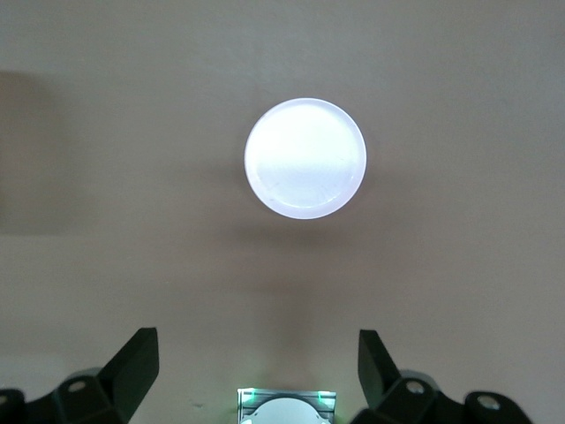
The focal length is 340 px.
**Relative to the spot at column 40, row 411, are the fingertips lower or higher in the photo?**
higher

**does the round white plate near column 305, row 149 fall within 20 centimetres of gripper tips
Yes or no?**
no

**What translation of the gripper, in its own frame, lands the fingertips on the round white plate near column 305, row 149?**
4.5 centimetres right, 11.5 centimetres up, 37.4 centimetres forward

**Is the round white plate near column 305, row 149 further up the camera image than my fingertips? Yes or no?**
yes

